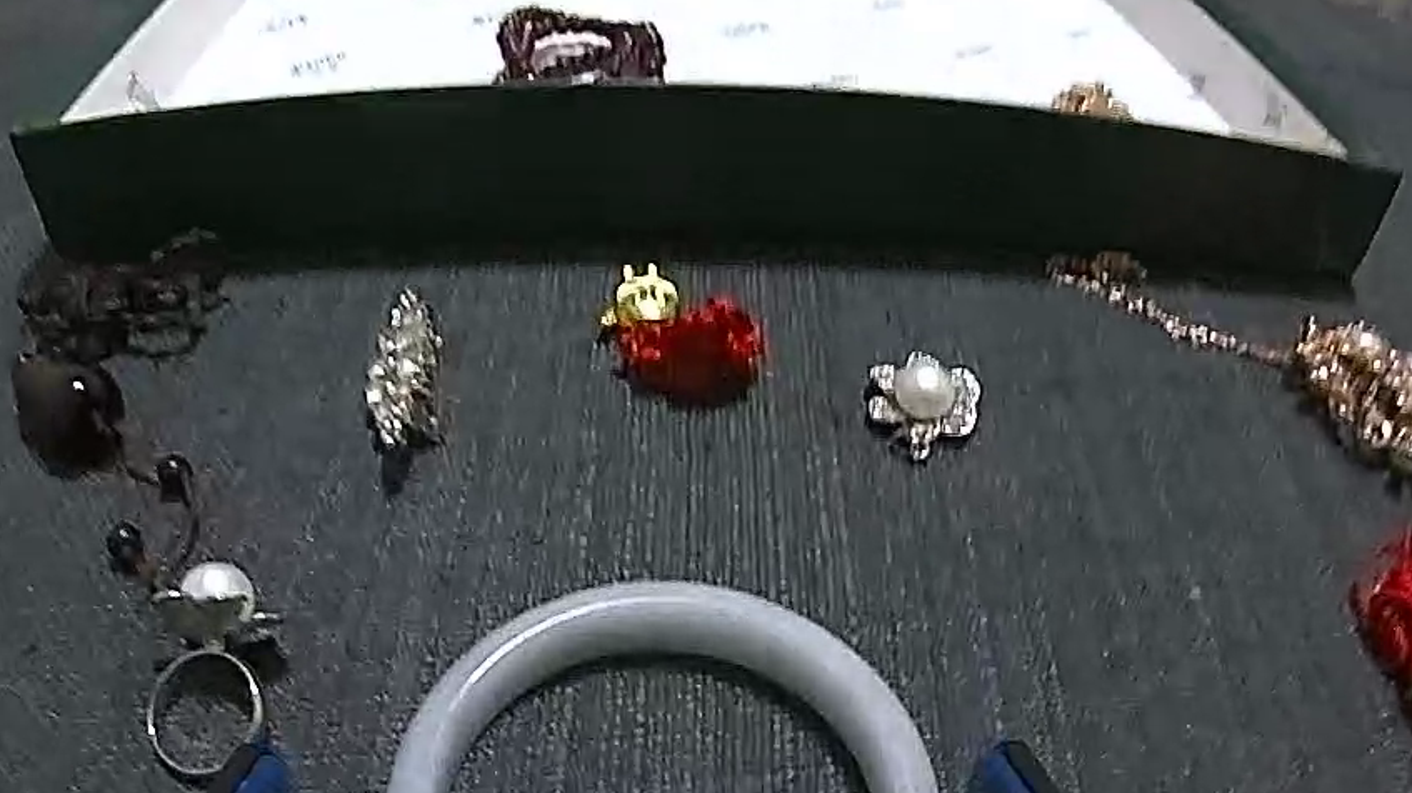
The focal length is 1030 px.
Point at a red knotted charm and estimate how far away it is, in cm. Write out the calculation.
Pixel: (702, 354)
Edge pixels: (624, 373), (761, 340)
Apparent size = sqrt((761 - 624)^2 + (373 - 340)^2) = 141 px
Actual size: about 2.5 cm
Depth = focal length * actual size / apparent size = 1030 * 2.5 / 141 = 18.3 cm
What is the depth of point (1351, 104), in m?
0.30
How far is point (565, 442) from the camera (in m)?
0.17
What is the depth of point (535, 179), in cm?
20.1
